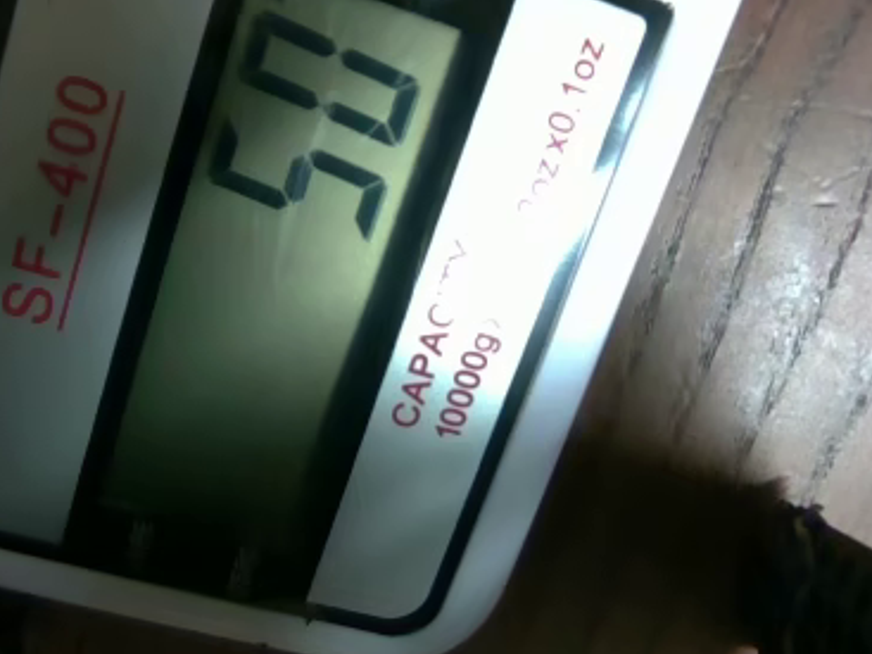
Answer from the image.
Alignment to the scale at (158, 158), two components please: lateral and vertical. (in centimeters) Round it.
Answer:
left 2 cm; up 5 cm
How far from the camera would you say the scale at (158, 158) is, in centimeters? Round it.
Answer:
approx. 7 cm
